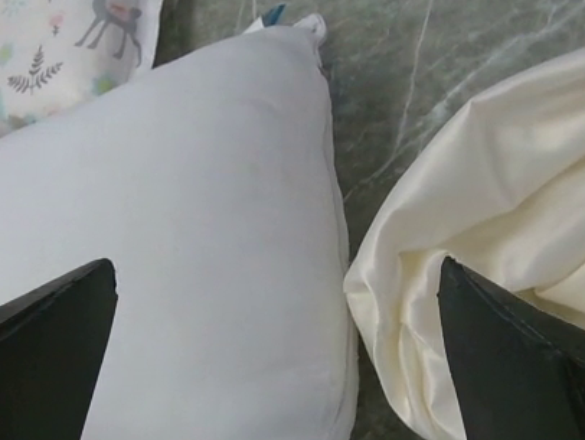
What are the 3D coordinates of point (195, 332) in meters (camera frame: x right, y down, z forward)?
(-0.050, 0.058, 0.295)

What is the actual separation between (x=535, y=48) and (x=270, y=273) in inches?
10.52

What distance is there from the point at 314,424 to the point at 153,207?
148mm

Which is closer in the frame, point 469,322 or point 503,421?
point 503,421

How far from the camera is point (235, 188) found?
1.072ft

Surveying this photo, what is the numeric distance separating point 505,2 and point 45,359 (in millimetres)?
434

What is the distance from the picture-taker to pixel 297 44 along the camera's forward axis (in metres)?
0.386

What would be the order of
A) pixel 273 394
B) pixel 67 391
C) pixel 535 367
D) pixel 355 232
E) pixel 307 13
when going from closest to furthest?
pixel 535 367
pixel 67 391
pixel 273 394
pixel 355 232
pixel 307 13

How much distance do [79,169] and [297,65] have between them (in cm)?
15.5

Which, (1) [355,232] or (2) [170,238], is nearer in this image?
(2) [170,238]

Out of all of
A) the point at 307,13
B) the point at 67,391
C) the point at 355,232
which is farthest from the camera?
the point at 307,13

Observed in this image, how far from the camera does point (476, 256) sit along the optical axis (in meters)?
0.303

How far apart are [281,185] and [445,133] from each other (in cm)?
9.9

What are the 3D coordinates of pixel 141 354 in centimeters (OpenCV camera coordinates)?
(-7.9, 7.0, 29.7)

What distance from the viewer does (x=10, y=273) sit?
341 millimetres

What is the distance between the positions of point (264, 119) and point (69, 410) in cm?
24.9

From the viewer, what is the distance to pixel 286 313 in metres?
0.300

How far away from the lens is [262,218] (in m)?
0.321

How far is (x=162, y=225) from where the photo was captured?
0.320 m

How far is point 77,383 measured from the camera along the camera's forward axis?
125mm

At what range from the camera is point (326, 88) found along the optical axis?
0.385 m

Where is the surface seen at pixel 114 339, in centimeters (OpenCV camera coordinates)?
(-9.5, 6.4, 30.3)
